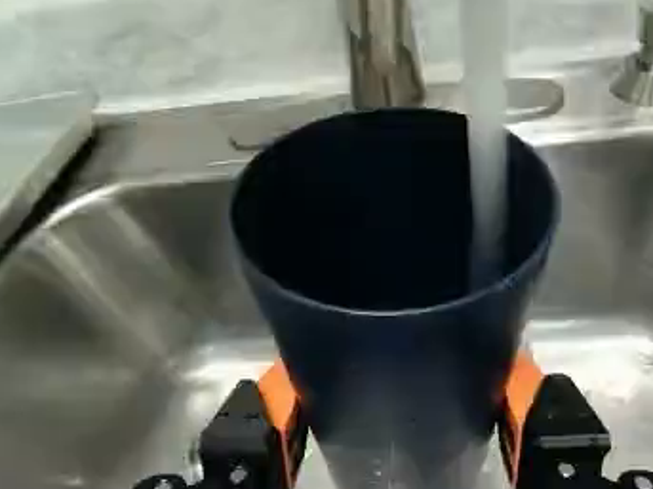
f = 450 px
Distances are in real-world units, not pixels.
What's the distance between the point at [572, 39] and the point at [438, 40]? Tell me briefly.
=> About 10.9 centimeters.
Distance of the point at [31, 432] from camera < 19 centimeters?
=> nope
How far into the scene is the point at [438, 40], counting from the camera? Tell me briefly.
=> Around 35.0 centimeters.
